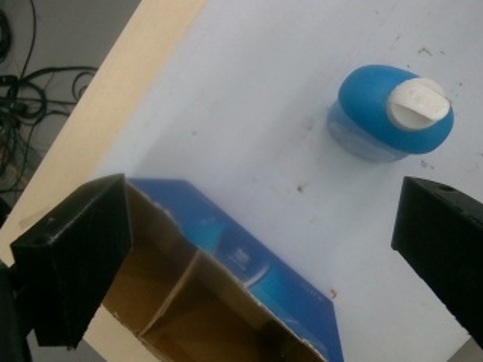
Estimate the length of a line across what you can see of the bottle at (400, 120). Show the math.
True span ≈ 7.9 cm
Edges: (338, 97), (446, 137)
Span in the image = √((446 - 338)² + (137 - 97)²) = 115 px
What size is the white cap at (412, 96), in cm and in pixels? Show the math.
True span ≈ 3.2 cm
Edges: (403, 81), (428, 125)
Span in the image = √((428 - 403)² + (125 - 81)²) = 51 px
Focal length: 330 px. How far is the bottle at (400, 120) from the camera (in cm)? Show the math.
Depth = focal length · true span / span in the image = 330 · 7.9 / 115 = 22.7 cm
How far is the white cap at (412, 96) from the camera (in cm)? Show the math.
Depth = focal length · true span / span in the image = 330 · 3.2 / 51 = 20.7 cm
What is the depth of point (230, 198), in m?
0.429
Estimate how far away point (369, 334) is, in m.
0.396
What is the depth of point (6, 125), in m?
1.318
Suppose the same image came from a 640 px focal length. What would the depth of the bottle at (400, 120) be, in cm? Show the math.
Depth = focal length · true span / span in the image = 640 · 7.9 / 115 = 44.0 cm
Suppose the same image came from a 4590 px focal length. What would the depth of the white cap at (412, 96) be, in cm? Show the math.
Depth = focal length · true span / span in the image = 4590 · 3.2 / 51 = 288.0 cm
